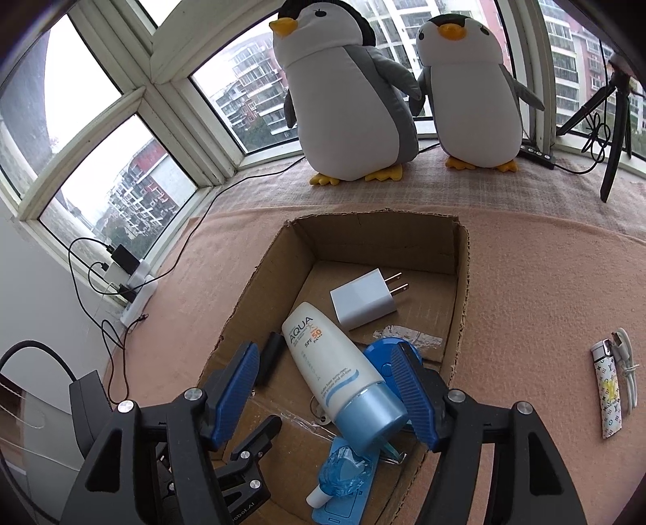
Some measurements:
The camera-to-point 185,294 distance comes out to 37 centimeters.
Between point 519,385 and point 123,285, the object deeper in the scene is point 123,285.
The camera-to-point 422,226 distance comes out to 18 centimeters.
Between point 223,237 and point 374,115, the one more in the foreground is point 374,115.
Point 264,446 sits 15 centimeters from the camera.
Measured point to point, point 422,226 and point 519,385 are 15 centimeters apart.
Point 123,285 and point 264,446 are 47 centimeters apart.
